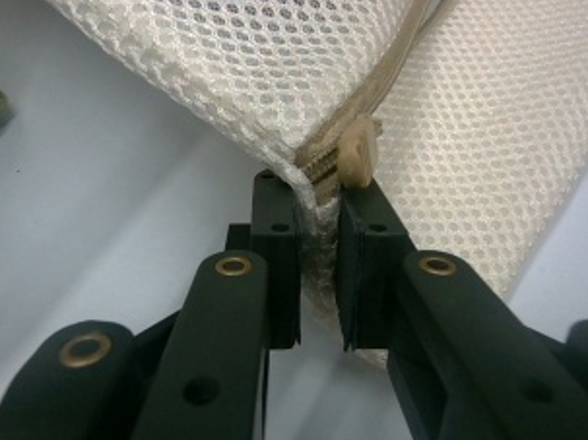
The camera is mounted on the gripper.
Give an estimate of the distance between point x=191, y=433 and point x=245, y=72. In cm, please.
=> Approximately 6.7 centimetres.
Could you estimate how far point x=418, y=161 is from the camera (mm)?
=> 120 millimetres, roughly.
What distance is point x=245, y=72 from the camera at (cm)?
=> 8.5 centimetres from the camera.
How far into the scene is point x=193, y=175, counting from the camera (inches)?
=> Roughly 5.1 inches.
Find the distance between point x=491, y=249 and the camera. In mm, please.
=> It's roughly 111 millimetres from the lens.
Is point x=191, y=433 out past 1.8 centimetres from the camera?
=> yes
